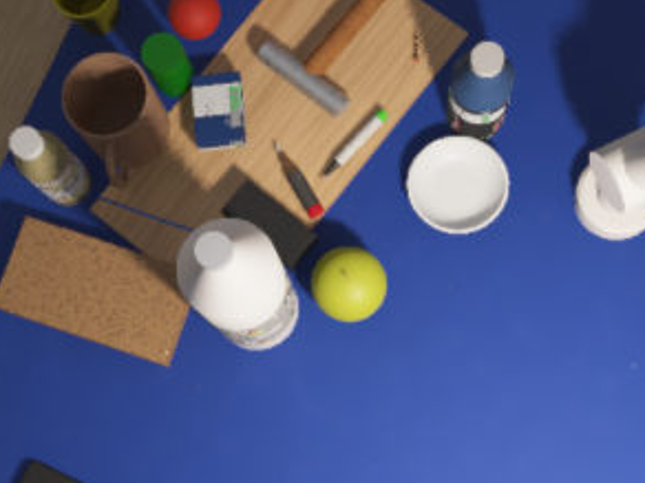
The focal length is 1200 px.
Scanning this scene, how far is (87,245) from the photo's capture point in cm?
123.9

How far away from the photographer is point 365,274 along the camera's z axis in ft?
3.882

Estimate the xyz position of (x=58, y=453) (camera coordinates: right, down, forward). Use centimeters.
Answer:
(-27.5, 22.1, 123.1)

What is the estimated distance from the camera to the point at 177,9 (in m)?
1.268

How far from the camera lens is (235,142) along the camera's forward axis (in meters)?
1.268

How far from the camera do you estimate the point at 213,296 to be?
0.992 meters

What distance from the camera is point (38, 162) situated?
3.787 ft

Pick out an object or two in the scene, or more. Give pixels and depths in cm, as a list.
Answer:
- ball [193, 12]: 126.4 cm
- cylinder [168, 65]: 122.8 cm
- bottle [49, 166]: 116.7 cm
- mug [113, 106]: 130.1 cm

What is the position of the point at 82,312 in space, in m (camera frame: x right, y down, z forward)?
(-0.248, 0.073, 1.224)

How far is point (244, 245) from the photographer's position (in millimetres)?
984

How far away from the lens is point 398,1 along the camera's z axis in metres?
1.311
